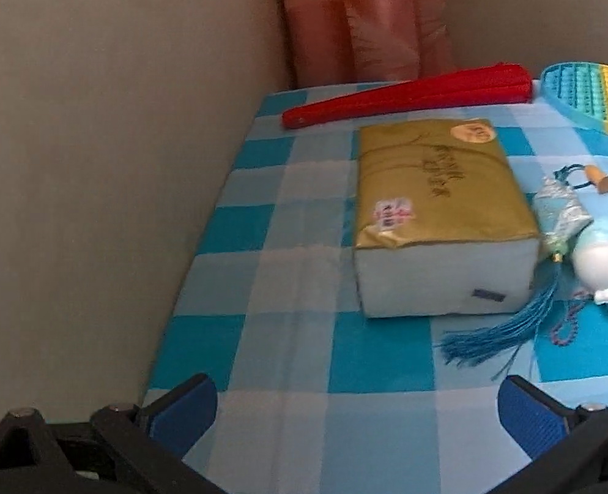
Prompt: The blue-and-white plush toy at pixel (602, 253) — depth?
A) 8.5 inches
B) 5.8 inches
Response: A)

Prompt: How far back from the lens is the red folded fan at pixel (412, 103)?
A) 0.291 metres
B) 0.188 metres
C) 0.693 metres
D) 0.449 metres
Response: D)

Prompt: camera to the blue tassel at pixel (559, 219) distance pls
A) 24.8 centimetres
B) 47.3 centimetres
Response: A)

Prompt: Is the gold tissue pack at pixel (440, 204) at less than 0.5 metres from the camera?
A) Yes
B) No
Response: A)

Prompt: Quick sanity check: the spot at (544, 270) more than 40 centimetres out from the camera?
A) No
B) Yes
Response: A)

